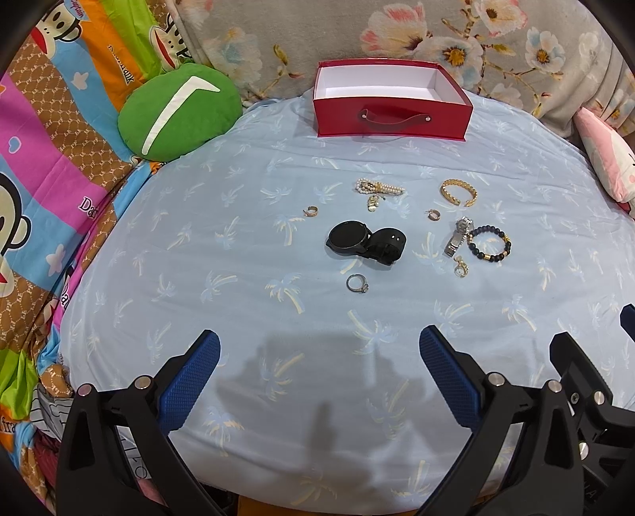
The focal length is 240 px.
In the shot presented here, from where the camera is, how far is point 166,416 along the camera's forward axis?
0.181 ft

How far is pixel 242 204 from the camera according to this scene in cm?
36.1

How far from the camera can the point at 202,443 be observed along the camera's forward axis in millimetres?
166

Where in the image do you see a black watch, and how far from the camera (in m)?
(365, 242), 0.266 m

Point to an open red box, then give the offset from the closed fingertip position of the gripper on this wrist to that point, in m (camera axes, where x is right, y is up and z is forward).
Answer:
[391, 104], offset (0.139, 0.322, 0.248)

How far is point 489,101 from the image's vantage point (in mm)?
459

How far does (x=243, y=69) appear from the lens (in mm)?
525

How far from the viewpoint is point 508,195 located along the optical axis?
30.7 centimetres

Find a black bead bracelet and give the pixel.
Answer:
[488,247]

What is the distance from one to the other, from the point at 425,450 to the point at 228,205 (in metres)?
0.405

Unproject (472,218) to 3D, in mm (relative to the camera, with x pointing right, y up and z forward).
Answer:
(216, 55, 288)

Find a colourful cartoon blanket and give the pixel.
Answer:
(48,131)

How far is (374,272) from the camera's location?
26.0cm

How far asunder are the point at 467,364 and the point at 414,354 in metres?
0.142

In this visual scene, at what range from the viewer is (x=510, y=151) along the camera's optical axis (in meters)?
0.391

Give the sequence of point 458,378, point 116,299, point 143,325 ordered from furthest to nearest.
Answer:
point 116,299, point 143,325, point 458,378

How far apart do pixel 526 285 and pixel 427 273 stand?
138 millimetres

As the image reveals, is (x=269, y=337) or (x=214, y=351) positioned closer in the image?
(x=214, y=351)

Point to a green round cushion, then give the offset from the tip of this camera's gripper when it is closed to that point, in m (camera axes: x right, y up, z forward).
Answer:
[179,113], offset (-0.357, 0.407, 0.346)

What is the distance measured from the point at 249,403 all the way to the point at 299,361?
65mm

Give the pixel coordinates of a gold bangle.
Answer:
(458, 193)

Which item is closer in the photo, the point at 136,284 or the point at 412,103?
the point at 136,284

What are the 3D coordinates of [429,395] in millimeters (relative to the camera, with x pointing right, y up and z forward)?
(99, -121, 175)
